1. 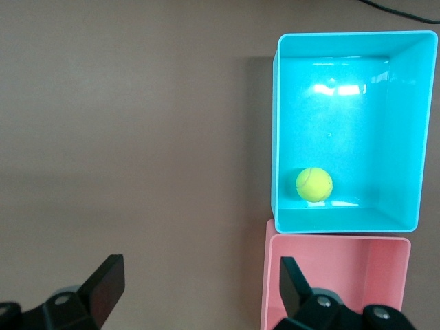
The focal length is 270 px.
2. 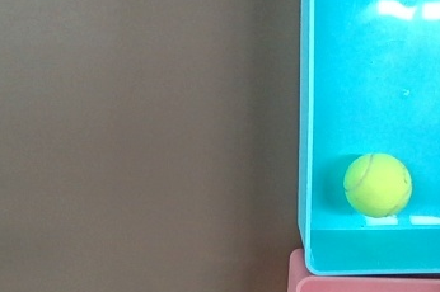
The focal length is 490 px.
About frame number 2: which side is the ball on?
Right
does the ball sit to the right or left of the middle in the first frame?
Right
